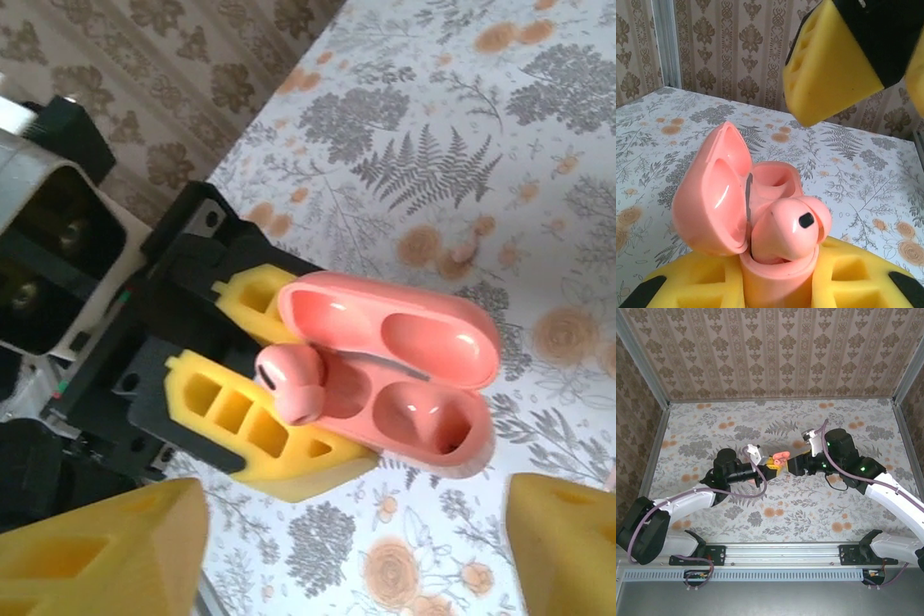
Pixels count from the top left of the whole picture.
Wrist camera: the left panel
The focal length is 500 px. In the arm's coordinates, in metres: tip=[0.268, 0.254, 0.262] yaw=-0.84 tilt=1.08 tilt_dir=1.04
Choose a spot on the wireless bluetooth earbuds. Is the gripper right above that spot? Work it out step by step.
Wireless bluetooth earbuds: at (290, 381)
Spot straight below the gripper: (575, 573)
Error right in the picture: about -0.023 m
Error up in the picture: about 0.031 m
Picture right, in the arm's axes = (cos(yaw), sin(yaw)) = (cos(-0.84), sin(-0.84)) = (0.667, -0.745)
Picture up, in the arm's axes = (-sin(yaw), cos(yaw)) = (0.745, 0.667)
Move = error right * picture right + error up * picture up = -0.023 * (0.667, -0.745) + 0.031 * (0.745, 0.667) = (0.008, 0.038) m
Goal = tip + move = (0.268, 0.254) + (0.008, 0.038) = (0.276, 0.292) m
Distance to move = sqrt(0.008^2 + 0.038^2) = 0.039 m
Lined up (within 0.02 m)? 0.039 >= 0.02, so no
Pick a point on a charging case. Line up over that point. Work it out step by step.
Charging case: at (450, 443)
Spot straight below the gripper: (575, 573)
Error right in the picture: about 0.008 m, ignoring height (the point only appears left of the landing spot because of the viewpoint)
Error up in the picture: about 0.017 m
Picture right, in the arm's axes = (cos(yaw), sin(yaw)) = (cos(-0.84), sin(-0.84)) = (0.667, -0.745)
Picture up, in the arm's axes = (-sin(yaw), cos(yaw)) = (0.745, 0.667)
Move = error right * picture right + error up * picture up = 0.008 * (0.667, -0.745) + 0.017 * (0.745, 0.667) = (0.018, 0.005) m
Goal = tip + move = (0.268, 0.254) + (0.018, 0.005) = (0.286, 0.259) m
Distance to move = sqrt(0.018^2 + 0.005^2) = 0.019 m
Lined up to begin with (within 0.02 m)? 0.019 < 0.02, so yes
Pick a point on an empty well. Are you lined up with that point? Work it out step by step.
Empty well: at (417, 416)
Spot straight below the gripper: (575, 573)
Error right in the picture: about 0.002 m
Error up in the picture: about 0.024 m
Picture right, in the arm's axes = (cos(yaw), sin(yaw)) = (cos(-0.84), sin(-0.84)) = (0.667, -0.745)
Picture up, in the arm's axes = (-sin(yaw), cos(yaw)) = (0.745, 0.667)
Move = error right * picture right + error up * picture up = 0.002 * (0.667, -0.745) + 0.024 * (0.745, 0.667) = (0.019, 0.015) m
Goal = tip + move = (0.268, 0.254) + (0.019, 0.015) = (0.287, 0.269) m
Distance to move = sqrt(0.019^2 + 0.015^2) = 0.024 m
Lined up (within 0.02 m)? 0.024 >= 0.02, so no
